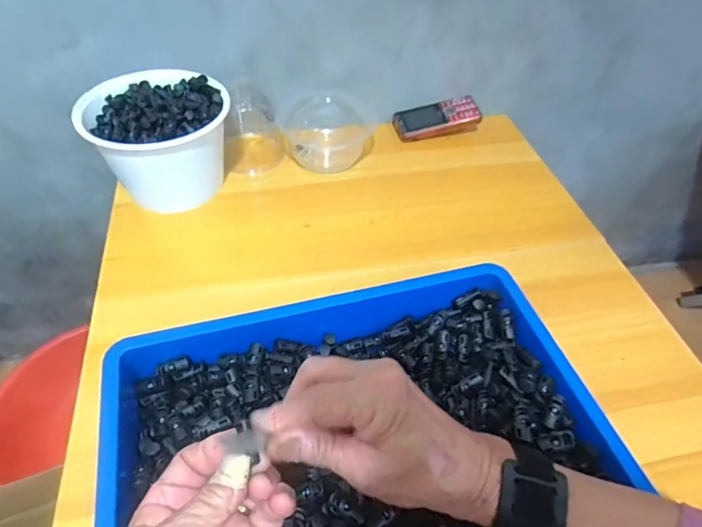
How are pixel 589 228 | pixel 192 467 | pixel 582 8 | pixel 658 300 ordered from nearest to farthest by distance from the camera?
pixel 192 467, pixel 589 228, pixel 582 8, pixel 658 300

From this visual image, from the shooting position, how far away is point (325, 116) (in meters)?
0.679

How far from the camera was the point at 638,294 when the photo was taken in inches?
20.64

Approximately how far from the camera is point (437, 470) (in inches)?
10.15

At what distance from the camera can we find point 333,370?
293mm

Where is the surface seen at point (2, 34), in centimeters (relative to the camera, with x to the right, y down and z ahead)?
(-40.6, -26.7, 53.8)

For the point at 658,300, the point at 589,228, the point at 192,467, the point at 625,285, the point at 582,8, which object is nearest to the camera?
the point at 192,467

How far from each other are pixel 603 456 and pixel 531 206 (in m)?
0.347

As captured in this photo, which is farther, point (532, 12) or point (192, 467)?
point (532, 12)

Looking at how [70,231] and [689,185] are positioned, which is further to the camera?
[689,185]

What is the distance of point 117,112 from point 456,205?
1.418 ft

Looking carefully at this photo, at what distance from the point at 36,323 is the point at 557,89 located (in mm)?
1082

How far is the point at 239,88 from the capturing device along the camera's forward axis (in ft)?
2.036

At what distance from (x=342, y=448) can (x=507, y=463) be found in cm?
9.8

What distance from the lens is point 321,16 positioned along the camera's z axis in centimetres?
59.0

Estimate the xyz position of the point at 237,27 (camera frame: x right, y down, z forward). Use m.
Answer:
(-0.142, -0.296, 0.579)

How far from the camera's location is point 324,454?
27.5cm

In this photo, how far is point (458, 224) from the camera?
607mm

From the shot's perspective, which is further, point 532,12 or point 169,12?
point 532,12

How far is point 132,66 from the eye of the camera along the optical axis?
593mm

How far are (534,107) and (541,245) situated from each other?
0.345 metres

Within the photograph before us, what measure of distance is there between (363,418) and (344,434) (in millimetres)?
26

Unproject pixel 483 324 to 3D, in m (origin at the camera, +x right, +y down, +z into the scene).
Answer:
(0.126, 0.058, 0.438)
